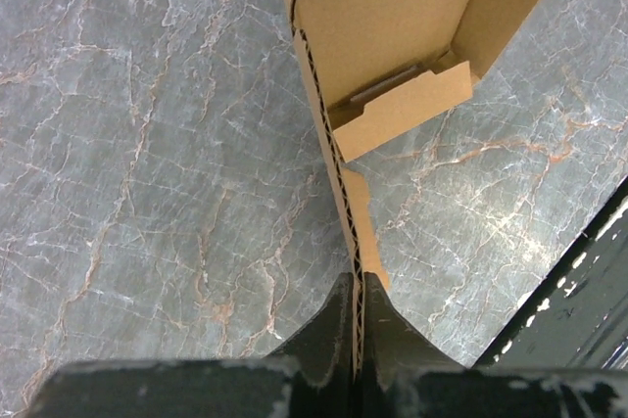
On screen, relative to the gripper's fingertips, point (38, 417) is lower.
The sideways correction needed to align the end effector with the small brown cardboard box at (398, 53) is 18 millimetres to the right.
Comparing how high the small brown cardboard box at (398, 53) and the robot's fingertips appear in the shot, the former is higher.
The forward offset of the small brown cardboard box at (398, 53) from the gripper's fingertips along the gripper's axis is 99 millimetres.
